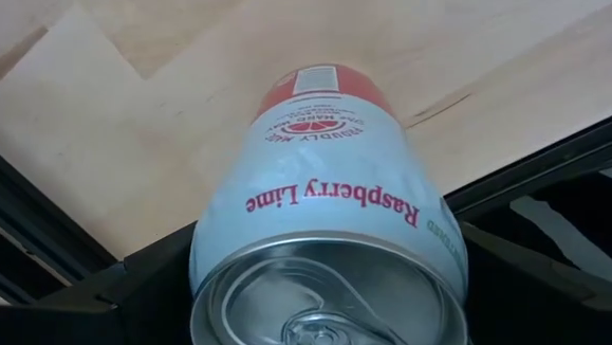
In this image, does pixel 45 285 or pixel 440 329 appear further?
pixel 45 285

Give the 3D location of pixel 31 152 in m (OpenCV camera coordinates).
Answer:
(-0.165, -0.012, 0.198)

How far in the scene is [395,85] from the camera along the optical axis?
17.4 centimetres

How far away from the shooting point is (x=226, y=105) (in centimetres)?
18.2

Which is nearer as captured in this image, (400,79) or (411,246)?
(411,246)

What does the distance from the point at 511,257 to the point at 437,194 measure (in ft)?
0.068

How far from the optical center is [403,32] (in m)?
0.162

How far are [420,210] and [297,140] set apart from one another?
0.107ft

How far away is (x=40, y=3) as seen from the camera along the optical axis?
0.159 meters

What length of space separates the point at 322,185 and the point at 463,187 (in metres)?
0.158

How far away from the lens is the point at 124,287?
62mm

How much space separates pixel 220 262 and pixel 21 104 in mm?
191

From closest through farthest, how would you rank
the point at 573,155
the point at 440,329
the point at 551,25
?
the point at 440,329, the point at 551,25, the point at 573,155

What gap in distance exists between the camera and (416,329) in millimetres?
76

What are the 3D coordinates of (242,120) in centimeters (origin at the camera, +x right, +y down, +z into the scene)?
(-3.5, -2.8, 18.5)

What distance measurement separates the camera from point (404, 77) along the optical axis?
6.76 inches

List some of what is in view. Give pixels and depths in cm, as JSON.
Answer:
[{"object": "pale can", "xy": [327, 219], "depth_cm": 6.5}]

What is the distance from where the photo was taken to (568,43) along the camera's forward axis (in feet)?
0.531
